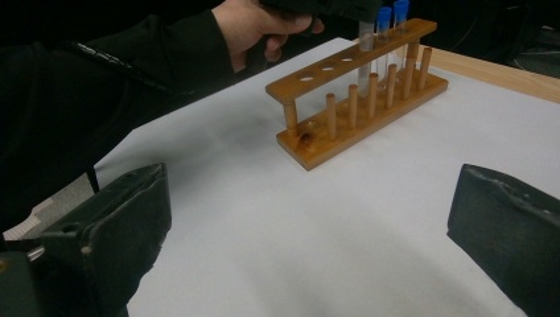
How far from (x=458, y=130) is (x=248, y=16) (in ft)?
0.877

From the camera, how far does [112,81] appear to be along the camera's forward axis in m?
0.253

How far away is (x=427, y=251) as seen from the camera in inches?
9.33

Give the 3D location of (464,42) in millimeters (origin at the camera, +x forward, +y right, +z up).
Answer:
(1375, 892, 556)

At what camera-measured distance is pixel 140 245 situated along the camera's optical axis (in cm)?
7.1

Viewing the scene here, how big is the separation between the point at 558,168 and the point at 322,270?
248 mm

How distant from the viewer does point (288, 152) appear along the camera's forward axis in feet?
1.145

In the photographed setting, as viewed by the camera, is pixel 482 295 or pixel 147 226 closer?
pixel 147 226

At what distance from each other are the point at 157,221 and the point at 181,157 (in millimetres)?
321

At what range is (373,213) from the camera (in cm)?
27.2

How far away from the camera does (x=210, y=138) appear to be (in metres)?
0.406

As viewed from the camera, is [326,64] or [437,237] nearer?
[437,237]

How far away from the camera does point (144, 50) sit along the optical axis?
9.96 inches

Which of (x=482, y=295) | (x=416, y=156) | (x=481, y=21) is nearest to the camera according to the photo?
(x=482, y=295)

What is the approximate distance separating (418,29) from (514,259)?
0.360 m

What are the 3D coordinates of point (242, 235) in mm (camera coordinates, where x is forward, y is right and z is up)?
(278, -36, -75)

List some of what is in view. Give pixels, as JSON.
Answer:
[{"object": "rack", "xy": [359, 99]}]

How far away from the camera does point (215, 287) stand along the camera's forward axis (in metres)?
0.244
